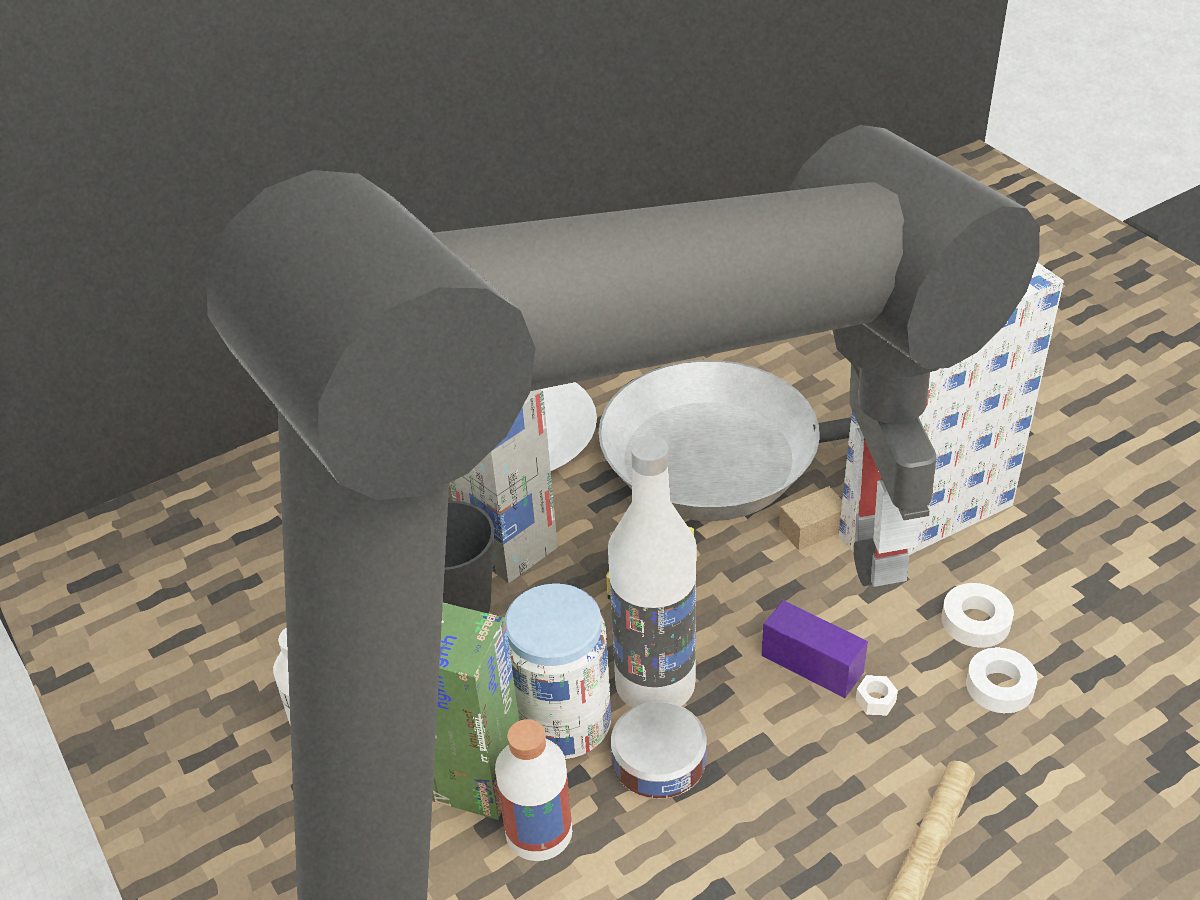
- Does the can at [658, 750] fall at a range of less than 3 feet from the camera? Return JSON.
- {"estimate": false}
- Does the jar at [561, 665] appear closer to the camera than the spot at pixel [1001, 54] in this picture? Return JSON.
- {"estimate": true}
- depth of the spot at pixel [847, 474]
Answer in feet. Return JSON.
- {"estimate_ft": 4.5}
